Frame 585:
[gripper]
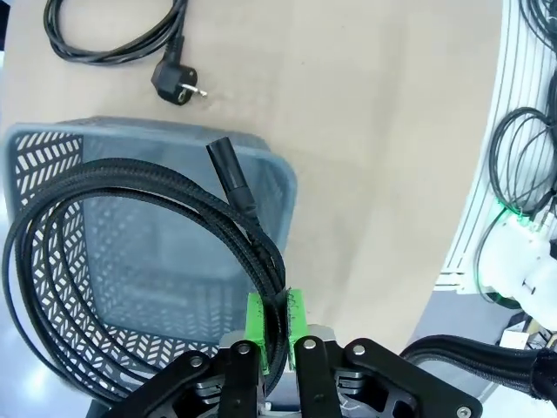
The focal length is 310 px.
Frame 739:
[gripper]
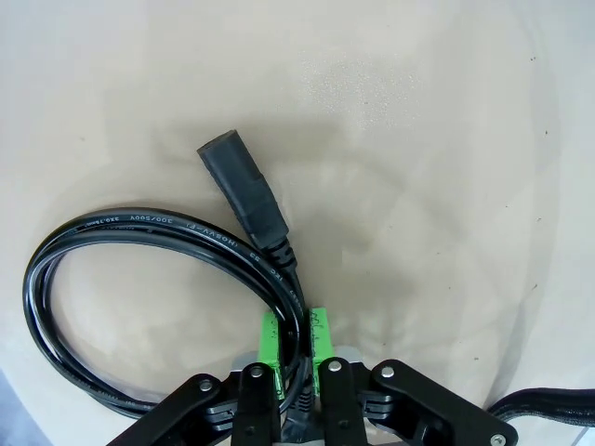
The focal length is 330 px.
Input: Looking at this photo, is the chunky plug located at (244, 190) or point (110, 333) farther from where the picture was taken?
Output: Farther: point (110, 333)
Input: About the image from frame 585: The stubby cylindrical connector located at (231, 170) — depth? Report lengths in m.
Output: 0.129 m.
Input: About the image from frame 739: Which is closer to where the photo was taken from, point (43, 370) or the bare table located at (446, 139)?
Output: the bare table located at (446, 139)
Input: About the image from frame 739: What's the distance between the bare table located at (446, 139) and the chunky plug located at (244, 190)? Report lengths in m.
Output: Best guess: 0.089 m.
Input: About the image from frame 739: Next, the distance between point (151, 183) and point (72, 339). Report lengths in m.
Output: Somewhere around 0.117 m.
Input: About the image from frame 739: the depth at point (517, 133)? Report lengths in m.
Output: It's about 0.132 m away.
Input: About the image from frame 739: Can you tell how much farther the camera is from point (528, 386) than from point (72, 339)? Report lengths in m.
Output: I'd say 0.037 m.
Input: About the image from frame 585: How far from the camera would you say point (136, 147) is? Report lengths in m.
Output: I'd estimate 0.291 m.
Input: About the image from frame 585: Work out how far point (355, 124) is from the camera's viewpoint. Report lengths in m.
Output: 0.310 m from the camera.
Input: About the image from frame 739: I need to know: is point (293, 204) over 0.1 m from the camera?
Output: Yes.
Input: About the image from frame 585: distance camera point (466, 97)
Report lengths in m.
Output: Around 0.306 m.
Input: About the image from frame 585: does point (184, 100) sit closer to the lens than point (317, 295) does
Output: Yes.
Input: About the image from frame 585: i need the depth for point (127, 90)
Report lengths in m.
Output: It's roughly 0.268 m from the lens.
